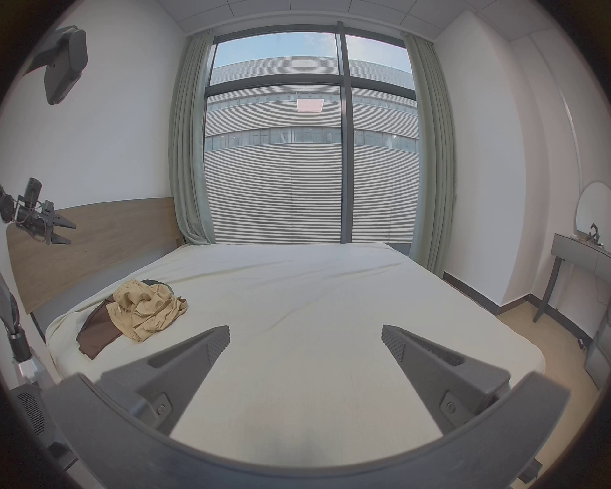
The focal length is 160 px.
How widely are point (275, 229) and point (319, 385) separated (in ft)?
4.53

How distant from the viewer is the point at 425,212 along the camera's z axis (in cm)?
128.1

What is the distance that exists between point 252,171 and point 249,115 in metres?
0.56

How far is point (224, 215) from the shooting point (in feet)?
4.92

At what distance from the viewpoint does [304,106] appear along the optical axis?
127.3 cm

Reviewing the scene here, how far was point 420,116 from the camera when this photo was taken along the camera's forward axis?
3.560 feet

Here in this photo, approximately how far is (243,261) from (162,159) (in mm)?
1269

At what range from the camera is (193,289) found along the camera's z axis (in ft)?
2.21

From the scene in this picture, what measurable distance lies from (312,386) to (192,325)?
43.8 cm

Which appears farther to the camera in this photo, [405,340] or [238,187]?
[238,187]

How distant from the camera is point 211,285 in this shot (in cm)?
72.6

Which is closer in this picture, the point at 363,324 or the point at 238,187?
the point at 363,324

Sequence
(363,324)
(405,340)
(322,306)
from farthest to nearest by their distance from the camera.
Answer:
(322,306), (363,324), (405,340)

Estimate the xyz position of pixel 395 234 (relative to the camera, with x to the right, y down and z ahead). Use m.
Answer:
(0.888, -0.107, 1.489)

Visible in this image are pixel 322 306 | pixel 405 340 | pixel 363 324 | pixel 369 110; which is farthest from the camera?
pixel 369 110

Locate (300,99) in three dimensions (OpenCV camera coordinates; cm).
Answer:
(-4.5, -138.8, 125.2)

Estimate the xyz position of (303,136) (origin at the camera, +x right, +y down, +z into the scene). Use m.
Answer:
(-0.014, -1.004, 1.353)

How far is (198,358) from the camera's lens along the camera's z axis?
2.38 inches

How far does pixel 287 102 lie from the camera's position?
1.25m

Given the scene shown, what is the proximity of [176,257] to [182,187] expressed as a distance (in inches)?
25.45

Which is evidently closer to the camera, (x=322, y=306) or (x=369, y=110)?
(x=322, y=306)

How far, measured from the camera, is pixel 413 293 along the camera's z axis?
25.41 inches

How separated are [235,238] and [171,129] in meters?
1.27
